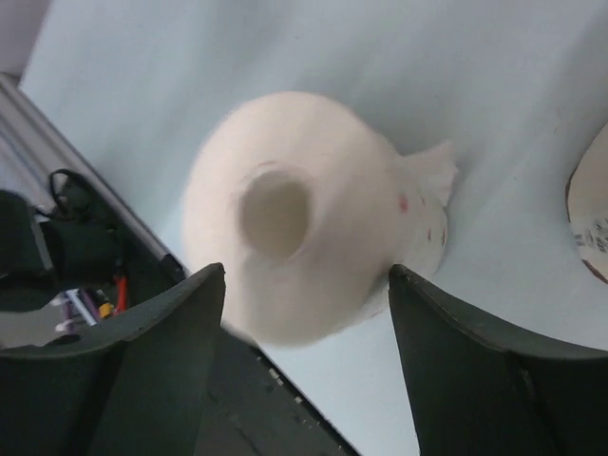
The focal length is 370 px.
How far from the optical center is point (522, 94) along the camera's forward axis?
22.6 centimetres

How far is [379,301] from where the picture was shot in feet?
0.52

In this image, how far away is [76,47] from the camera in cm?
43.0

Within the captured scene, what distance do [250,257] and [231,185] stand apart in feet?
0.11

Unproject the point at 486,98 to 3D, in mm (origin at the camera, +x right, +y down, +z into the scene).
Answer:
(114, -84, 234)

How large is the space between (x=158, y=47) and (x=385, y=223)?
33.6 cm

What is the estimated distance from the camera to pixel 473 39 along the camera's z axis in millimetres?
238

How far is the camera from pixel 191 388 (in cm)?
10.9

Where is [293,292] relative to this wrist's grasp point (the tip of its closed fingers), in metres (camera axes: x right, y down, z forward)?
(-0.005, 0.009, 0.008)

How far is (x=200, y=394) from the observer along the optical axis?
11.8 centimetres

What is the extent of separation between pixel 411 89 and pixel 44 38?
0.48m

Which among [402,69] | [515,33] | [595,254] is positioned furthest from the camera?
[402,69]

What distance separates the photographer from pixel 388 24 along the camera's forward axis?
0.26 metres

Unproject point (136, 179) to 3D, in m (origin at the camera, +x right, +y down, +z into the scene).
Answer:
(-0.175, -0.052, 0.376)

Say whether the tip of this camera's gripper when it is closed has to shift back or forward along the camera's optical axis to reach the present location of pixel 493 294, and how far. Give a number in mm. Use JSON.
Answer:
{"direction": "forward", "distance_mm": 80}

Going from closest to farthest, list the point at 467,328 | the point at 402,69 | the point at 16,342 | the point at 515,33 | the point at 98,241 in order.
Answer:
the point at 467,328 → the point at 515,33 → the point at 402,69 → the point at 98,241 → the point at 16,342

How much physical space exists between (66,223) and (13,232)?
0.181ft

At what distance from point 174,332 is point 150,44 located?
37.3 centimetres

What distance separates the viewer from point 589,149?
0.20 m

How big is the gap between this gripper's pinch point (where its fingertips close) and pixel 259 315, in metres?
0.03

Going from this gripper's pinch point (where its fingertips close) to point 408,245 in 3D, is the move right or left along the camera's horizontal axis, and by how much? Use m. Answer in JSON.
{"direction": "right", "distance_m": 0.043}

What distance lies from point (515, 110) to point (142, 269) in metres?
0.34

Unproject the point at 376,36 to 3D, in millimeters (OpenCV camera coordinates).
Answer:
(49, -141, 267)

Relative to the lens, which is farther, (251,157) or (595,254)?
(595,254)

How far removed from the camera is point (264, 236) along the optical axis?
16.7 cm

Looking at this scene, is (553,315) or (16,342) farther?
(16,342)

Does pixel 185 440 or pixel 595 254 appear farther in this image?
pixel 595 254
